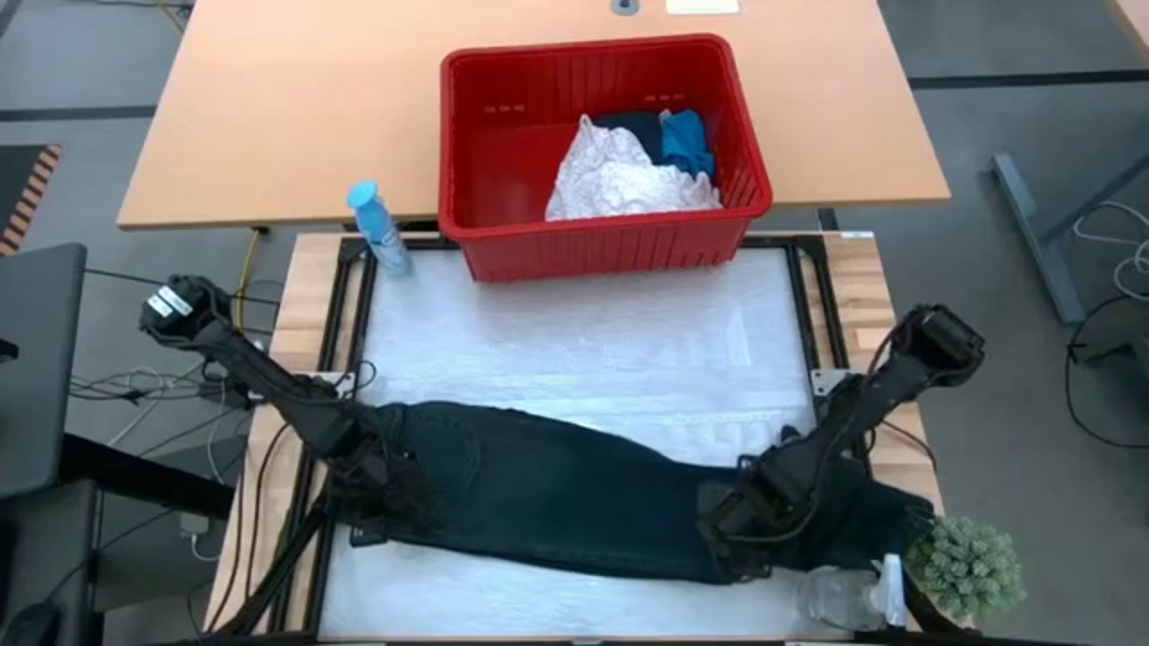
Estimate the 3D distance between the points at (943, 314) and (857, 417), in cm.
16.0
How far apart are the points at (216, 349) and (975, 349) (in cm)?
89.1
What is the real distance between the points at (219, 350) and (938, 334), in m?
0.855
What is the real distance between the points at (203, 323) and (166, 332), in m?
0.043
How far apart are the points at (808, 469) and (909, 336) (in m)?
0.193
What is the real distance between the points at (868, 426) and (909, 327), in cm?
12.7
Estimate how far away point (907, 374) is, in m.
0.636
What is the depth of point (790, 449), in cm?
68.7
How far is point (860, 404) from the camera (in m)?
0.659
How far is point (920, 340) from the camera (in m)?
0.683
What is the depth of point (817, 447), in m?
0.678
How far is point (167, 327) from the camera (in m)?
0.704
